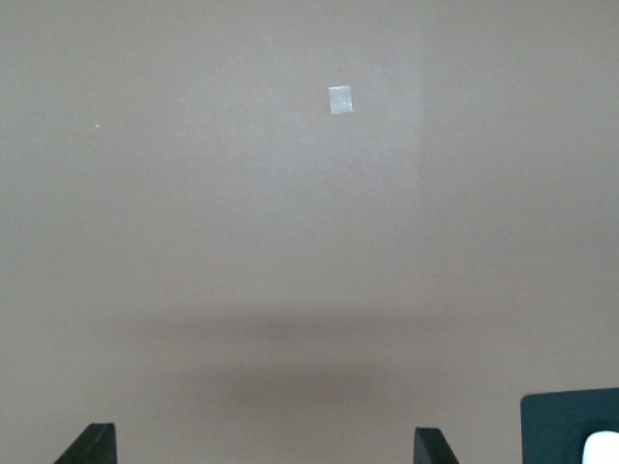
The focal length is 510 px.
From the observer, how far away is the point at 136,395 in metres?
0.592

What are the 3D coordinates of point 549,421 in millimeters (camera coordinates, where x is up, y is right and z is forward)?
(-223, 282, 590)

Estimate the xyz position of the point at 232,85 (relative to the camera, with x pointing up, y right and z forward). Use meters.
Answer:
(0.164, -0.086, 0.567)

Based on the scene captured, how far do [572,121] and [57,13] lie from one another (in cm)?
58.8

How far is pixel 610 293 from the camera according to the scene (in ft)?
1.914

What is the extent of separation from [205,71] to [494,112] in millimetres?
326

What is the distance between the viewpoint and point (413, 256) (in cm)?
58.1

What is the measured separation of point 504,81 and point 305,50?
0.734 ft

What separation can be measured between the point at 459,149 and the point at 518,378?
0.906 feet

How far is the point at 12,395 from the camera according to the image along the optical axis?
59.3 centimetres

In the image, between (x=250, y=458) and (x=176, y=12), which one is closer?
(x=176, y=12)

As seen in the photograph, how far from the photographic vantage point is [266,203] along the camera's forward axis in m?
0.577

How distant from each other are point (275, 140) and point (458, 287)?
0.879 ft

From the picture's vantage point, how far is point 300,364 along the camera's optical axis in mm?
590

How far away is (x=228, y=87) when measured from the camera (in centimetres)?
56.8

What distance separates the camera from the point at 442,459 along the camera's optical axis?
0.125 m

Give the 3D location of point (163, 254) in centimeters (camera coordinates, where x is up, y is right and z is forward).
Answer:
(-2.7, -16.9, 58.1)

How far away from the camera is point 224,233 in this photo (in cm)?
57.9

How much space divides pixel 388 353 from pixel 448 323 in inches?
3.06
